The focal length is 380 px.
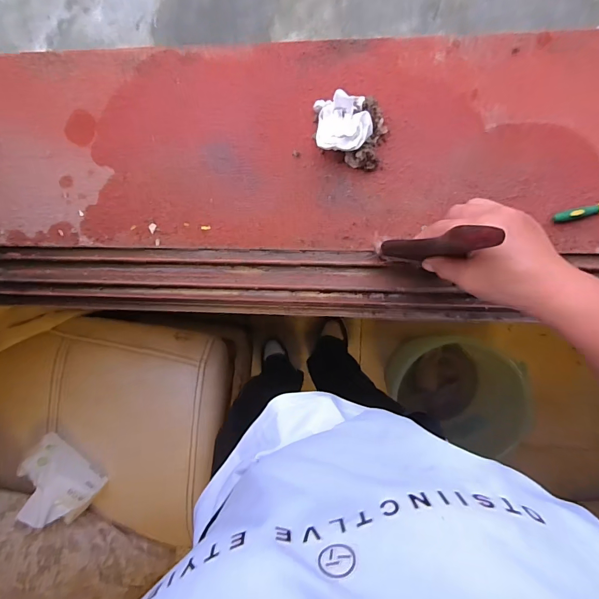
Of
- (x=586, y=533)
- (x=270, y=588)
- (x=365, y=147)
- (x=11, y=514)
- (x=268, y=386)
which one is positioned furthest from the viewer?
(x=268, y=386)

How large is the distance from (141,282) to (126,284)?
2.0cm

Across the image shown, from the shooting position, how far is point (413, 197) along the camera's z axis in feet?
1.52

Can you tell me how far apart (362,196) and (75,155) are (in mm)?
372

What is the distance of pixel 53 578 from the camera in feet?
2.29

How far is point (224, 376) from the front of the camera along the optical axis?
850 mm

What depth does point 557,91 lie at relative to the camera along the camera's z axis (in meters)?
0.45

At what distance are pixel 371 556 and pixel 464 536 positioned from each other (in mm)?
44

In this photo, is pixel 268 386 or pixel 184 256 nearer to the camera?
pixel 184 256

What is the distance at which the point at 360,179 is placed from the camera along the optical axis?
466mm

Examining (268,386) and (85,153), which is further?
(268,386)

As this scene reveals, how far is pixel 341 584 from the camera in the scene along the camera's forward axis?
0.18 m

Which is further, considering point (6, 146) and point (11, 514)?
point (11, 514)

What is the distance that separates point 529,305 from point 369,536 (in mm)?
219

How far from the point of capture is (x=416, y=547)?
18.4cm

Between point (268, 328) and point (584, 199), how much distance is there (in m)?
0.89

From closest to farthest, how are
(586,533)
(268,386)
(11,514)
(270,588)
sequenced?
(270,588), (586,533), (11,514), (268,386)

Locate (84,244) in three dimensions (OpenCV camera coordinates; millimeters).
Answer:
(-282, -72, 476)

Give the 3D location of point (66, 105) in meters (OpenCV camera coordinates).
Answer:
(-0.303, -0.251, 0.468)

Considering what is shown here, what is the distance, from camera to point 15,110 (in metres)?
0.47

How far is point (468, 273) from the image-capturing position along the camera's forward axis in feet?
1.11

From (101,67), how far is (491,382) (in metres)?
1.10

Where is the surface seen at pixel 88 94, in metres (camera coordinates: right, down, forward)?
(-0.270, -0.262, 0.464)
